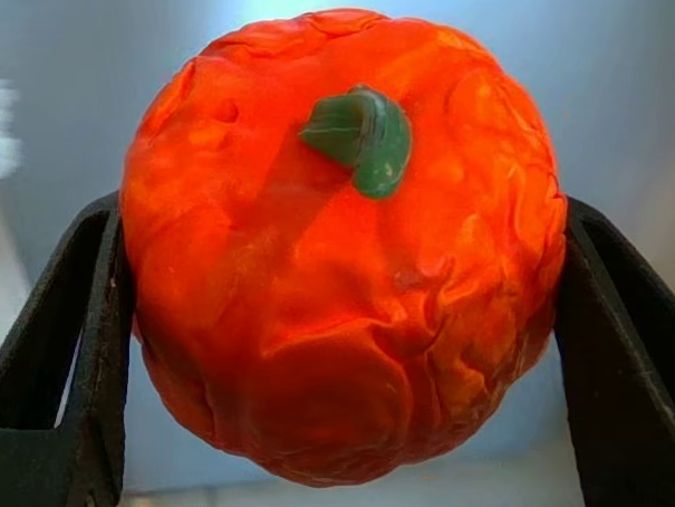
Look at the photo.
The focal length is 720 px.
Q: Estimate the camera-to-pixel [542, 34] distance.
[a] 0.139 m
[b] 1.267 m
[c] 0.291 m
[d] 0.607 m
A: d
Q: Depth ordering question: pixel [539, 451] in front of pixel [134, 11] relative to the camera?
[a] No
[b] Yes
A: a
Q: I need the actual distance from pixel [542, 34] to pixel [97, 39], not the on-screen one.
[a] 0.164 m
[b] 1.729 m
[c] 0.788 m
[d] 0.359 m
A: d
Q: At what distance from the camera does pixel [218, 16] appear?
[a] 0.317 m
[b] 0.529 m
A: b
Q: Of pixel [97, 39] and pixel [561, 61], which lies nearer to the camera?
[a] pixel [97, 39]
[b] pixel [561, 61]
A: a
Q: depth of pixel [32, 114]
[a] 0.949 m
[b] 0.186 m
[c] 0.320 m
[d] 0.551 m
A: d
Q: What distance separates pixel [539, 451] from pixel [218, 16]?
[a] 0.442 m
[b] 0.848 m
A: b
